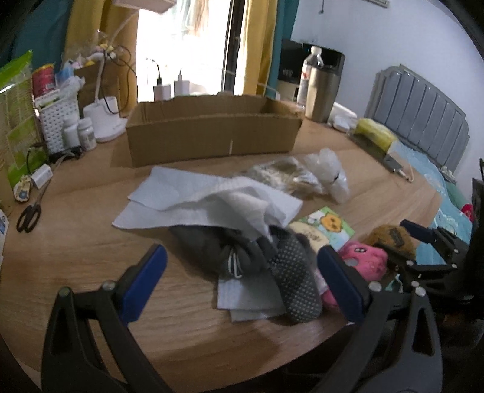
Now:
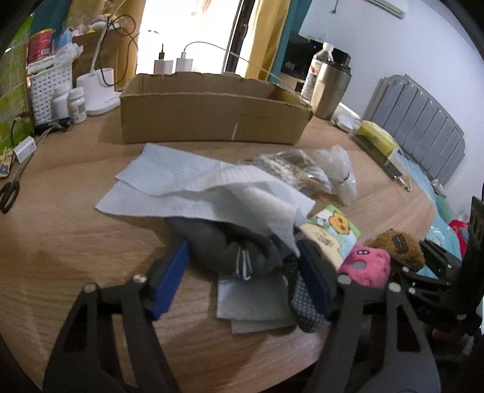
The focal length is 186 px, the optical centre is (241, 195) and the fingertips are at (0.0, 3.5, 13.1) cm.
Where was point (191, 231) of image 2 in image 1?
[191, 237]
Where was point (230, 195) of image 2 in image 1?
[221, 203]
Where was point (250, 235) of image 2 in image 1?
[237, 238]
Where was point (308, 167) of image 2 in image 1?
[297, 171]
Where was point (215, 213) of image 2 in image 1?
[210, 219]
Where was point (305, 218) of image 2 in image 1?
[288, 215]
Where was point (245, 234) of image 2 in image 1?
[234, 237]
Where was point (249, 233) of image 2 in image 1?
[237, 236]
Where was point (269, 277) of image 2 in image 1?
[261, 274]
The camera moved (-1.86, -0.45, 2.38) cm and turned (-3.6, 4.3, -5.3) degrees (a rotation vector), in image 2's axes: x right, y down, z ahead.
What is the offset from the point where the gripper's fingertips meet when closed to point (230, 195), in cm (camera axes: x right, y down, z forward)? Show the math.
Match in image 1: (221, 203)
Lens distortion: small
Without the rotation = (221, 203) rotated by (3.6, -4.3, 5.3) degrees = (207, 189)
Shift in x = 207 − 230 = -23 px
Pixels from centre = 207 − 241 = -34 px
Depth = (focal length × move right − pixels from centre × move ahead) ÷ shift = (186 × (-1.86) − (-34) × 2.38) ÷ (-23) = (-345.96 − (-80.92)) ÷ (-23) = -265.04 ÷ (-23) = 11.5 cm
Right of the camera = (x − centre x) × depth ÷ focal length = (230 − 241) × 11.5 ÷ 186 = -0.7 cm
Down from the camera = (y − centre y) × depth ÷ focal length = (195 − 195) × 11.5 ÷ 186 = 0.0 cm
Offset = (right, down, depth) − fingertips = (-0.7, 0.0, 11.5) − (0.0, 3.5, 13.1) = (-0.7, -3.5, -1.6) cm
Between the fingers? no
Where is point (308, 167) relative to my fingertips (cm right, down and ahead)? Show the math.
Match in image 1: (297, 171)
Lens distortion: small
Without the rotation = (297, 171) rotated by (3.6, -4.3, 5.3) degrees = (285, 164)
Shift in x = 285 − 308 = -23 px
Pixels from centre = 285 − 241 = 44 px
Depth = (focal length × move right − pixels from centre × move ahead) ÷ shift = (186 × (-1.86) − 44 × 2.38) ÷ (-23) = (-345.96 − 104.72) ÷ (-23) = -450.68 ÷ (-23) = 19.6 cm
Right of the camera ≈ 7.5 cm
Down from the camera ≈ -3.2 cm
Offset = (right, down, depth) − fingertips = (7.5, -3.2, 19.6) − (0.0, 3.5, 13.1) = (7.5, -6.7, 6.5) cm
Between the fingers? no
